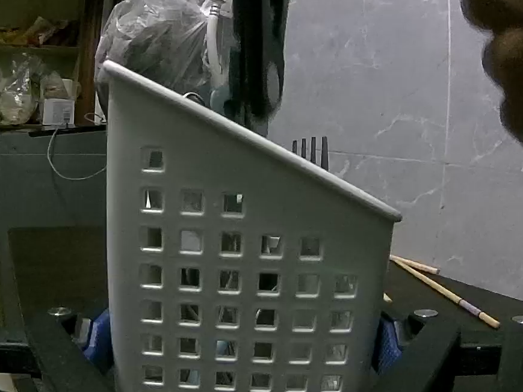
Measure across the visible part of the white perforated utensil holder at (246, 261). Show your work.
Actual size ≈ 7.3 cm
Opposite edges: (107, 239), (391, 234)
Size in the image = √((391 − 107)² + (239 − 234)²) = 284 px
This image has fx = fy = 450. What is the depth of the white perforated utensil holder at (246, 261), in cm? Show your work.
Depth = focal length × actual size / size in the image = 450 × 7.3 / 284 = 11.6 cm
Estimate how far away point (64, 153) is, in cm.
120.3
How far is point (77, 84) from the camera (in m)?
2.018
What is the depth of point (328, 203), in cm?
10.9
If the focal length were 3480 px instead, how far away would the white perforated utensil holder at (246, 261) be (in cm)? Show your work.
Depth = focal length × actual size / size in the image = 3480 × 7.3 / 284 = 89.5 cm
